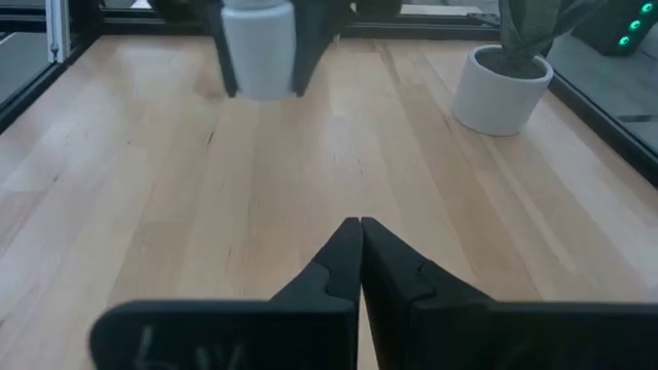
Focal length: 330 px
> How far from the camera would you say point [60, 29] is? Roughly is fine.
Point [60, 29] sits about 49 cm away.
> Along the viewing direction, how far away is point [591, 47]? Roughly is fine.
293 cm, roughly.
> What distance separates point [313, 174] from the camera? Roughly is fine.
It's about 34 cm away.
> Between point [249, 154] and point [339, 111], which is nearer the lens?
The nearer one is point [249, 154].
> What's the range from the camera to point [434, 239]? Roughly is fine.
I'd estimate 29 cm.
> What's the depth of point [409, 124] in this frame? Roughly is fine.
41 cm from the camera.
